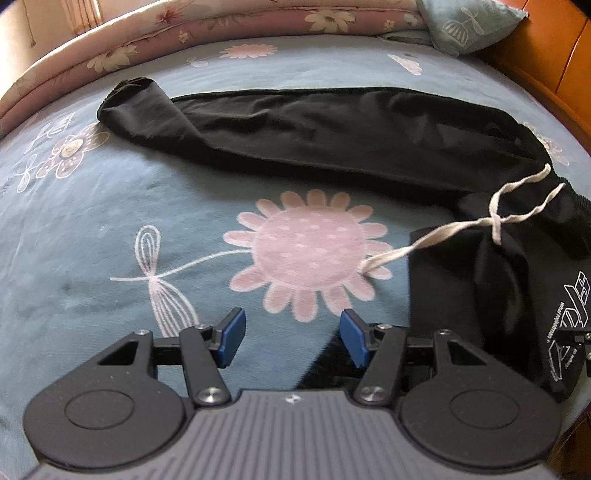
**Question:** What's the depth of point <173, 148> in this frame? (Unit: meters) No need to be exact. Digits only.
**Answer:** 0.29

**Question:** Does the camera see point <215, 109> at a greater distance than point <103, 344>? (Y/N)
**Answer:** Y.

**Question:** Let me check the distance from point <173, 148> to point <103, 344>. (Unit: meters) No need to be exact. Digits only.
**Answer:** 0.23

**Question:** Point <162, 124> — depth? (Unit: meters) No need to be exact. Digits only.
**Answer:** 0.31

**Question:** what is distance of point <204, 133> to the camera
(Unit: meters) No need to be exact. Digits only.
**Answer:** 0.32

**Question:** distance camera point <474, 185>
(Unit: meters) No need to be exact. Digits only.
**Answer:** 0.25

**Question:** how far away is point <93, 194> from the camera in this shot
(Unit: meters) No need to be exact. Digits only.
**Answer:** 0.27

